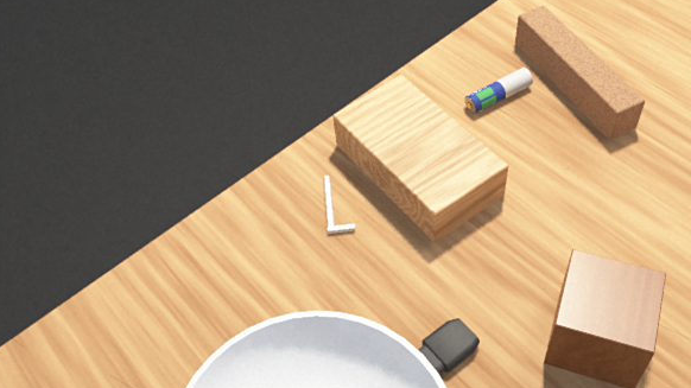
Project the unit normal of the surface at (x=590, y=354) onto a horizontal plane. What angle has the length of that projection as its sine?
Roughly 90 degrees.
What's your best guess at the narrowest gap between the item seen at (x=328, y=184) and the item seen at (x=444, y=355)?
Roughly 3 inches.
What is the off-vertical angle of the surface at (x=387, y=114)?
Roughly 90 degrees.
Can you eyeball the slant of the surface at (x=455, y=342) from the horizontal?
Roughly 0 degrees.
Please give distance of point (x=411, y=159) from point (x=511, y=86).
Roughly 4 inches.
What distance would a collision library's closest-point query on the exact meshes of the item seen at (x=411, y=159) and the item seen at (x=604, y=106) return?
Roughly 3 inches.
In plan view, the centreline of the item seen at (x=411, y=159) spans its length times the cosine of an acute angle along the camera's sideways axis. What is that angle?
Roughly 54 degrees.
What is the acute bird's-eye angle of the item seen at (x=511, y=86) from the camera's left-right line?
Roughly 30 degrees.
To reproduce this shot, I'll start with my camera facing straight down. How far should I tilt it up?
Roughly 37 degrees.
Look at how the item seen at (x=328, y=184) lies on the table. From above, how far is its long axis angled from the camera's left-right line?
Roughly 85 degrees.
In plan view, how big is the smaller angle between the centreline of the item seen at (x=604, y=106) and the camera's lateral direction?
Roughly 64 degrees.
